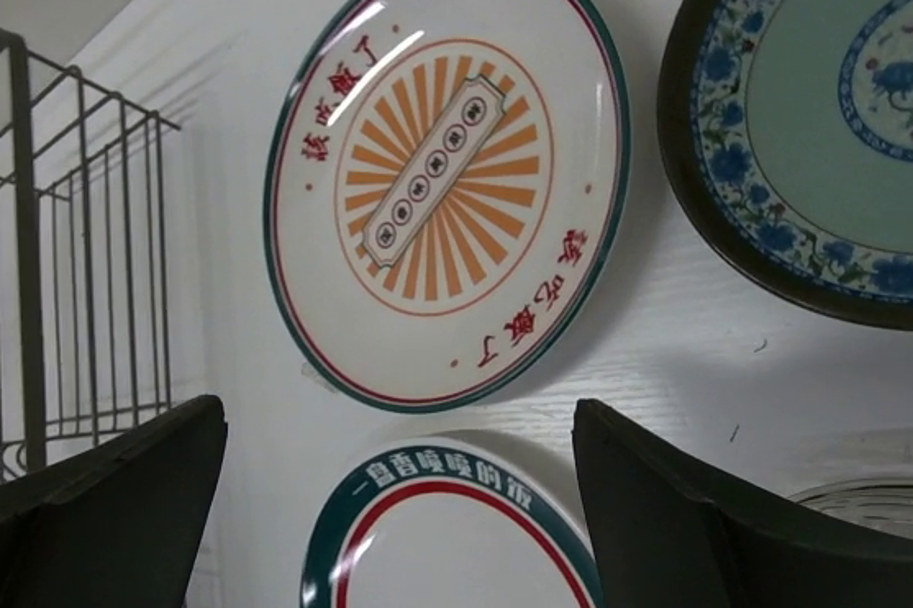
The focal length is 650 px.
Operator: Is the sunburst at <448, 172> to the gripper's left or to its right?
Robot: The sunburst at <448, 172> is positioned to the gripper's right.
Operator: Does the TCP fall short of the sunburst at <448, 172> after 33 centimetres along its heading?
Robot: No
